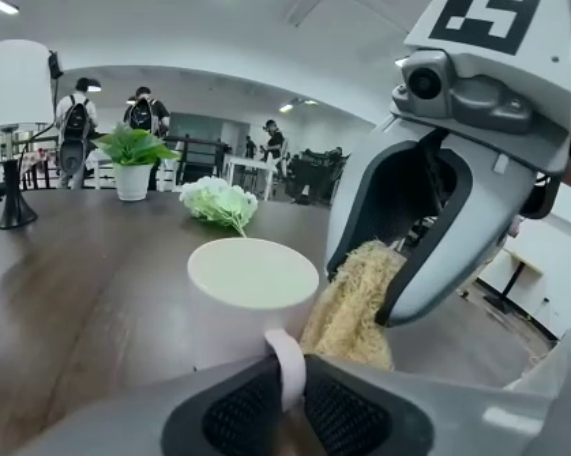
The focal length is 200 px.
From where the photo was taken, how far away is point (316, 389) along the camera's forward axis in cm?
8.2

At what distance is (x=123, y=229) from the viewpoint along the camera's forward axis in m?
0.323

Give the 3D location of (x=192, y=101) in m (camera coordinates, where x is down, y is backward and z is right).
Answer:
(-2.471, -3.523, -1.758)

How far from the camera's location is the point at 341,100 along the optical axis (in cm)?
352.5

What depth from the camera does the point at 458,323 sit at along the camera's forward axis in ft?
0.815

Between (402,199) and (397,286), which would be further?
(402,199)

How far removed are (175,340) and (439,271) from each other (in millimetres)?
193

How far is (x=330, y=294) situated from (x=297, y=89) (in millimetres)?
4005

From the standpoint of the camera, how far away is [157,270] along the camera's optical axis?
23.7 cm

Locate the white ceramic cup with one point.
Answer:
(248,291)

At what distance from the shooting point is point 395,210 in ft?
0.410

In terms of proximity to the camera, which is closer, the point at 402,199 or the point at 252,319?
the point at 252,319

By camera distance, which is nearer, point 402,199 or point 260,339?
point 260,339

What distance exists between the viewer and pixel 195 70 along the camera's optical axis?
2.730m

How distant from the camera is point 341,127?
171.99 inches

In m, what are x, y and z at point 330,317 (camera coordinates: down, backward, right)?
(0.045, -0.096, 0.023)

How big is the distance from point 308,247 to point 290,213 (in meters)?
0.257

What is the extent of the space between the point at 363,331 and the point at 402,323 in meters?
0.018
